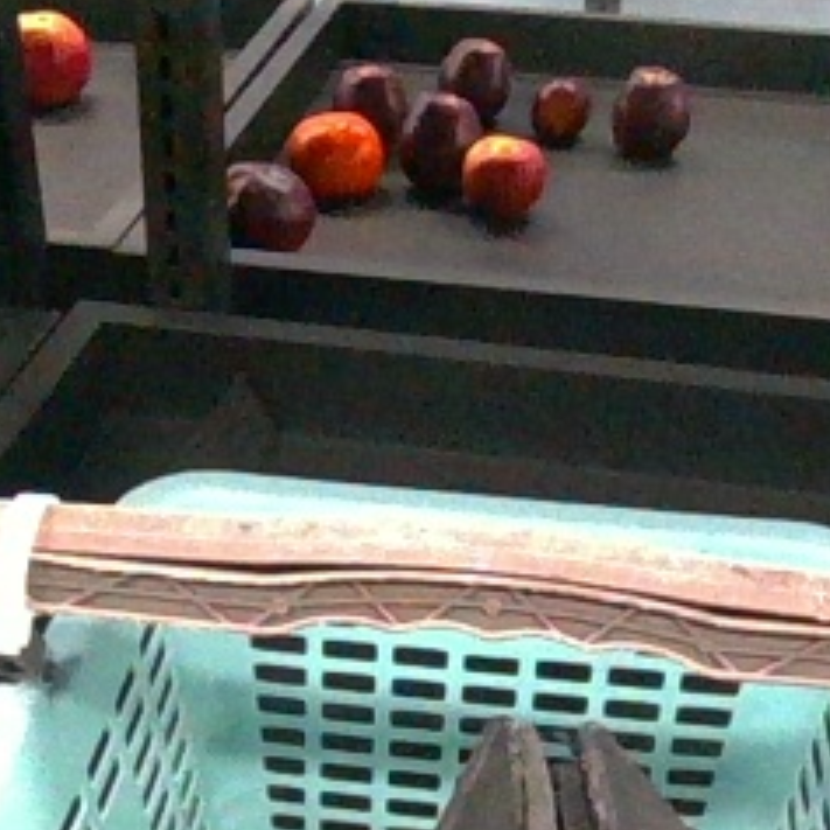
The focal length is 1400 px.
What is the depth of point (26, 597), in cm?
30.5
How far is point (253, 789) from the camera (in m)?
0.575
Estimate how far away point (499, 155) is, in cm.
124.0
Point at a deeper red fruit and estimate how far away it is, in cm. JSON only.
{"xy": [443, 131], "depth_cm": 129.2}
